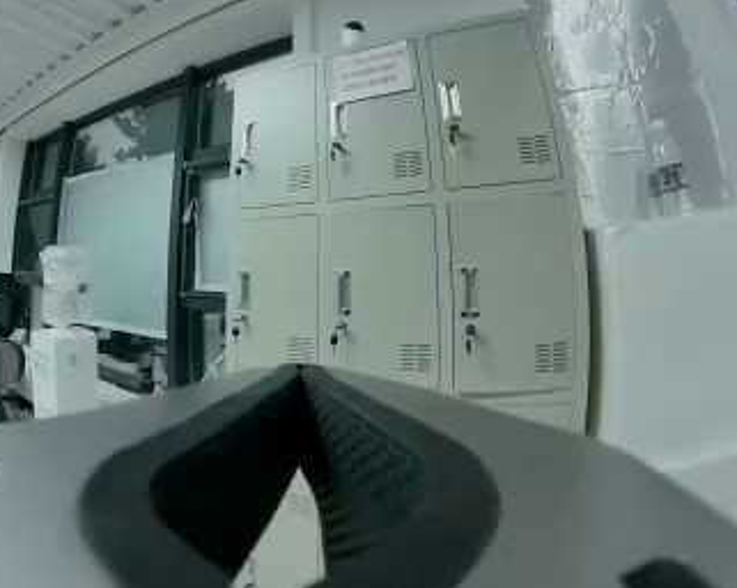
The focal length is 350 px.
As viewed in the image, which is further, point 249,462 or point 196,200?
point 196,200

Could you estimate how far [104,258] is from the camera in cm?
217.5

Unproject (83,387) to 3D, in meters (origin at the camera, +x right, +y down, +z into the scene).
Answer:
(-1.533, 0.620, 1.591)

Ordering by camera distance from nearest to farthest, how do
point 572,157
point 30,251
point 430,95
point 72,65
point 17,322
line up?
point 572,157, point 430,95, point 72,65, point 17,322, point 30,251

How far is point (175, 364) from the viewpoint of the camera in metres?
1.91

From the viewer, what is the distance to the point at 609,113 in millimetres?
692

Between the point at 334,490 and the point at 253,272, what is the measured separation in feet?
2.94

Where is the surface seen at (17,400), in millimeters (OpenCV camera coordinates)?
(-2754, 1102, 2041)

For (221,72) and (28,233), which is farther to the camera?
(28,233)

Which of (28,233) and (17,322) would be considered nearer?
(17,322)

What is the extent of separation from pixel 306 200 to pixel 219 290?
1225mm

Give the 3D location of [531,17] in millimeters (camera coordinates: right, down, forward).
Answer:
(451, -656, 677)

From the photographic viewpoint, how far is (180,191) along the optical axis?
1801 millimetres

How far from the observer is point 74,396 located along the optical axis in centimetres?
153.8

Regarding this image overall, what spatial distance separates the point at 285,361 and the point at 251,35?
1.87 meters

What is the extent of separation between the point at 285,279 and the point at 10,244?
3924 millimetres

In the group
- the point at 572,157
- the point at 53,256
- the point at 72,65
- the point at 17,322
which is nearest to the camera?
the point at 572,157

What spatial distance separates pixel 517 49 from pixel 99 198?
9.611 feet

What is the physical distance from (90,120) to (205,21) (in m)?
1.73

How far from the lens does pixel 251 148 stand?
0.90m

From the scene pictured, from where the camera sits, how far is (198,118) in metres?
1.86

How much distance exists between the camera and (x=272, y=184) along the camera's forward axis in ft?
2.93

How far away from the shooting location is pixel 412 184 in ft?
2.61
